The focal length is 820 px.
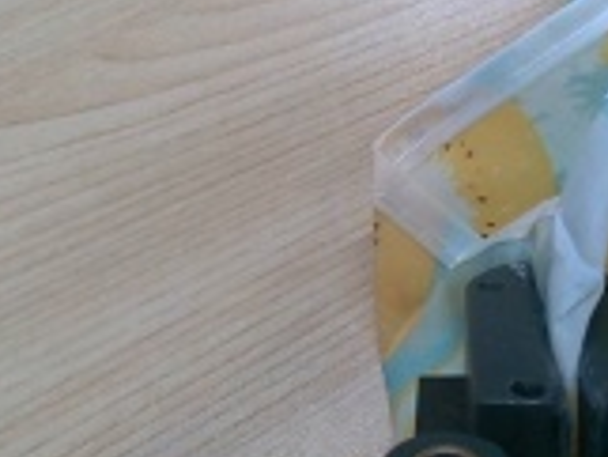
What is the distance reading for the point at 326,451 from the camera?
12.5 centimetres

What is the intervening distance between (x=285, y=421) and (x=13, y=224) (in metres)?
0.07

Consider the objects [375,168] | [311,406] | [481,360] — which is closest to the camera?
[481,360]

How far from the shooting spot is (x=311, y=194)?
0.15 m

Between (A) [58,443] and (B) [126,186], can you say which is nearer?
(A) [58,443]

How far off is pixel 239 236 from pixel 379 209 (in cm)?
2.6

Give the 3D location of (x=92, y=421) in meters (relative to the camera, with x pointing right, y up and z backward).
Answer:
(-0.032, -0.031, -0.135)

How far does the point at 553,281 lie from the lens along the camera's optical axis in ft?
0.33

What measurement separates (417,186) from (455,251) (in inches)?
0.52

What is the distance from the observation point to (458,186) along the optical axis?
12.7 cm

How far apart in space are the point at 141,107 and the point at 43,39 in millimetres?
30

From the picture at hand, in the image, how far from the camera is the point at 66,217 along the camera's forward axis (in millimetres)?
158

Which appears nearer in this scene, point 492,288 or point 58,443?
point 492,288

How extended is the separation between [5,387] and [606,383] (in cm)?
10.1

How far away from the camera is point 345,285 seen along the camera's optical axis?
13.8cm

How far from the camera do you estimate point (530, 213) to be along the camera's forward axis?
121 millimetres

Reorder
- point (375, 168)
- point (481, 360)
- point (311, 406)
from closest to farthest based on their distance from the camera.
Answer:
point (481, 360) < point (311, 406) < point (375, 168)

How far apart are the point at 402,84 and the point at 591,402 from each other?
0.10m

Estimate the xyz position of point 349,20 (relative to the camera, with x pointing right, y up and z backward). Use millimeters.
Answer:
(10, 43, -174)

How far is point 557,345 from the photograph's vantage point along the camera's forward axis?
0.290 feet

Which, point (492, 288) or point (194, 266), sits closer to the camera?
point (492, 288)

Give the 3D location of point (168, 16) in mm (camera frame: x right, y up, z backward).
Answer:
(-27, 44, -182)

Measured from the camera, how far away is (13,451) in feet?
0.44
